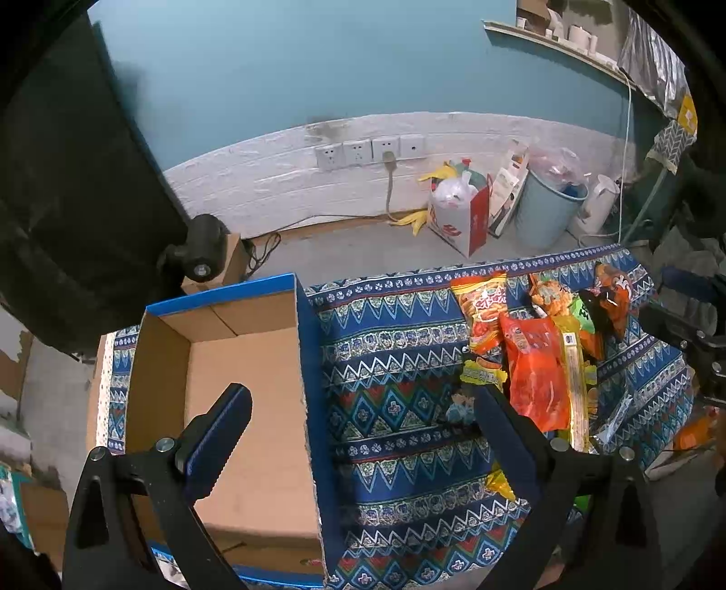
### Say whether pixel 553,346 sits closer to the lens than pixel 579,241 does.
yep

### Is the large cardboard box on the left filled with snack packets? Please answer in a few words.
No, it is empty.

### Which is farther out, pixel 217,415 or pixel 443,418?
pixel 443,418

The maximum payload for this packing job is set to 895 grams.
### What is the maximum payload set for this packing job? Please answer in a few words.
895 grams

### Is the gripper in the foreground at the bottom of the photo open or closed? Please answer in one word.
Open

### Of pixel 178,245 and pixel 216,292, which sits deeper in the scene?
pixel 178,245

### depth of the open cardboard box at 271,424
12.5 in

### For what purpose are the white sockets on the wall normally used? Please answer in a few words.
Supplying electricity to devices

